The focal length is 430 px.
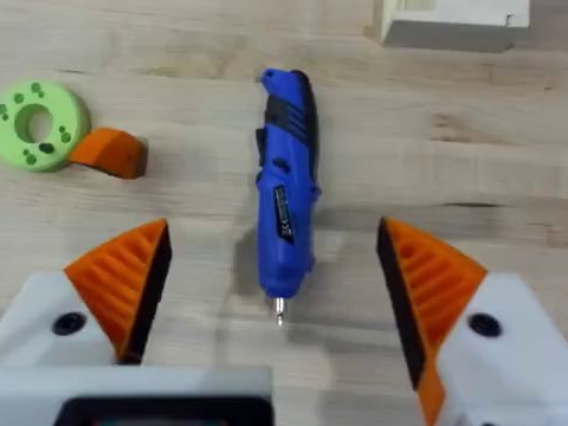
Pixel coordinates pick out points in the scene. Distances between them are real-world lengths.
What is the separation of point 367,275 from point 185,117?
230mm

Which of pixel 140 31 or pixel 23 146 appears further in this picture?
pixel 140 31

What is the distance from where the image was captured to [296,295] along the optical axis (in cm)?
40.7

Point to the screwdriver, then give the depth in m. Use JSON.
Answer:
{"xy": [284, 195], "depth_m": 0.370}

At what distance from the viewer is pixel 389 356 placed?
40.3 centimetres

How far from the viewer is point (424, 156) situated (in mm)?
414

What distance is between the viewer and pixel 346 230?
410 millimetres

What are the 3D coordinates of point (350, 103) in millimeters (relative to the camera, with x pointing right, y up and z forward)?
(64, 105, 417)

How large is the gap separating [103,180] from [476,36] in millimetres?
369

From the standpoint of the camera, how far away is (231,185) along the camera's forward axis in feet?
1.356

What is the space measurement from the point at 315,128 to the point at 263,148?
0.050 metres

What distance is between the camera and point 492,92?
1.368ft

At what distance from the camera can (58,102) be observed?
0.398 metres

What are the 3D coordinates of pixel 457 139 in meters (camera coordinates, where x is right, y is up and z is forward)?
(0.163, 0.070, 0.414)

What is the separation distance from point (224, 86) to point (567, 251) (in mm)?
354

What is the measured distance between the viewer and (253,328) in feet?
1.330
